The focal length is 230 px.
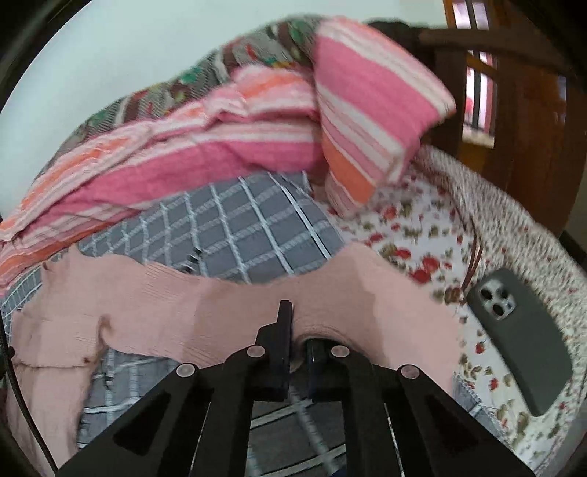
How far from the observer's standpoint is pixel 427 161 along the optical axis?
1.037 feet

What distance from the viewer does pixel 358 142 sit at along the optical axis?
0.22m

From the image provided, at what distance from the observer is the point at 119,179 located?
28.7 cm

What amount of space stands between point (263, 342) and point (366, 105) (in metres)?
0.24

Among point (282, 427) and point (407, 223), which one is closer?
point (282, 427)

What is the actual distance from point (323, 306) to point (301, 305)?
1.1 cm

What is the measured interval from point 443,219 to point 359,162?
0.12m

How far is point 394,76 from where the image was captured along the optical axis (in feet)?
0.59

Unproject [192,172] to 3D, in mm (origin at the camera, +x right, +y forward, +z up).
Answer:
(-166, 314, 122)

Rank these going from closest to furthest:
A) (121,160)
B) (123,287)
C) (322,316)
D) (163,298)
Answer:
(322,316) < (163,298) < (123,287) < (121,160)

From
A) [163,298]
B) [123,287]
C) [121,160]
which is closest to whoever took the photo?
[163,298]

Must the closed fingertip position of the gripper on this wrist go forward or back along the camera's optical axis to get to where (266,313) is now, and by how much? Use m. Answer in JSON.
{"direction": "forward", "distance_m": 0.030}

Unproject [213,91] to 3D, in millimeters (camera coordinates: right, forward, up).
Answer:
(-160, 331, 300)

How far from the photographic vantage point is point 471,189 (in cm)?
24.5

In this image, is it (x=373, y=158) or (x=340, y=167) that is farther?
(x=340, y=167)

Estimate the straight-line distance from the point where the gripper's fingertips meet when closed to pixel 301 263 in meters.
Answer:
0.10

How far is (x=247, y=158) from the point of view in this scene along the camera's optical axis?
0.32 meters

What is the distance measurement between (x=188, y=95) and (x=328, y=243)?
1.399 ft

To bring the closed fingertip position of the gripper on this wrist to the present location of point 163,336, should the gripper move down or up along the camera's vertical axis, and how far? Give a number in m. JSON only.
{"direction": "down", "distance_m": 0.033}

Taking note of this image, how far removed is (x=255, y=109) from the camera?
293 mm

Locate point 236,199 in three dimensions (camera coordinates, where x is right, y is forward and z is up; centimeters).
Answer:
(-8.1, 28.5, 6.6)

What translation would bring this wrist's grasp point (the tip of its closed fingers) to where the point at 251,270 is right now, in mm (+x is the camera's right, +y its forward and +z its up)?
(-48, 96, 15)

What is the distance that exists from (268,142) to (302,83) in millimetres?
123

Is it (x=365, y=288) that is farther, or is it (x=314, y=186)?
(x=314, y=186)

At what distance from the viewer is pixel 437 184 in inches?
11.46

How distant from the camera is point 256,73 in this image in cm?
30.2

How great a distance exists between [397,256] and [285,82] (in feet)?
1.05
